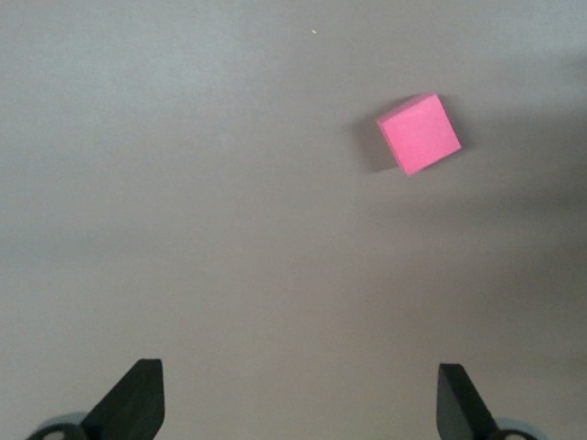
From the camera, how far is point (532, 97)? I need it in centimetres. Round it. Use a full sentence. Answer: The range from the camera to point (532, 97) is 48 centimetres.
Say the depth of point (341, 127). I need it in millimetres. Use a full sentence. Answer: Point (341, 127) has a depth from the camera of 507 millimetres.
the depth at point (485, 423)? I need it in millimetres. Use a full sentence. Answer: The camera sees point (485, 423) at a depth of 114 millimetres.
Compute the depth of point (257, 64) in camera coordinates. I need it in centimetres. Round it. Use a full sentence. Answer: Point (257, 64) lies at roughly 50 centimetres from the camera.
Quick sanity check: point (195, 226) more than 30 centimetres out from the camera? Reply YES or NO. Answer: YES
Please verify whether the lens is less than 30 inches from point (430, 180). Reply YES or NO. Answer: YES
